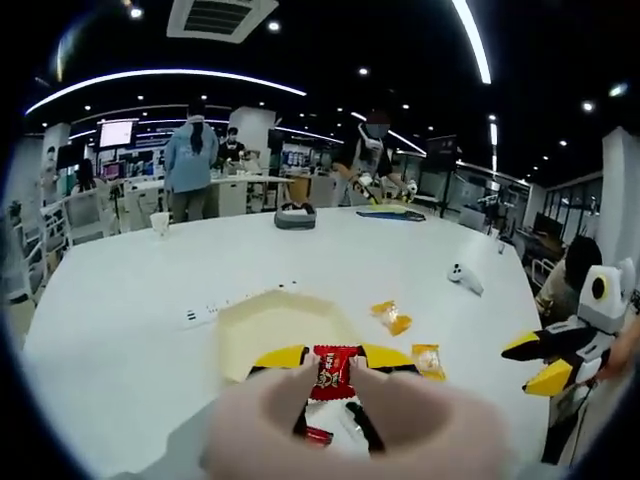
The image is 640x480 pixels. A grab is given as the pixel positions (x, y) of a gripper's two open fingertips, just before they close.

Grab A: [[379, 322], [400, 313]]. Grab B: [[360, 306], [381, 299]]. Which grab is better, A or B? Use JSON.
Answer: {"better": "A", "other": "misses"}

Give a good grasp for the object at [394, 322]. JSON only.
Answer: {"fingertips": [[367, 313], [412, 322]]}

